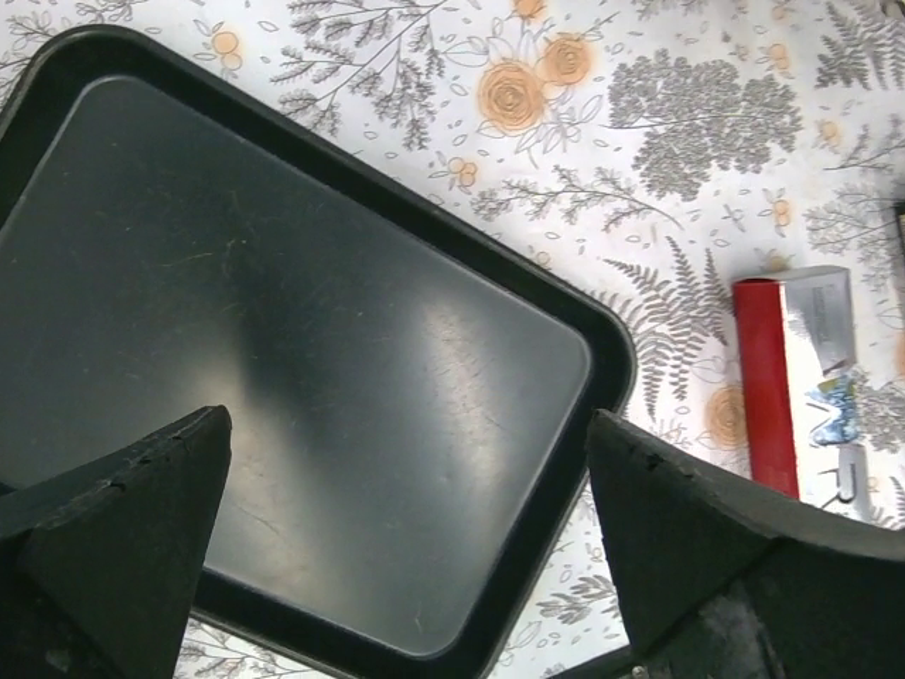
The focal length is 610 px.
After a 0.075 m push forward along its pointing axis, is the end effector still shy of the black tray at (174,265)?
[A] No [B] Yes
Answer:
[B]
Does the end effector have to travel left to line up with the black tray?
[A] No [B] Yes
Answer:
[B]
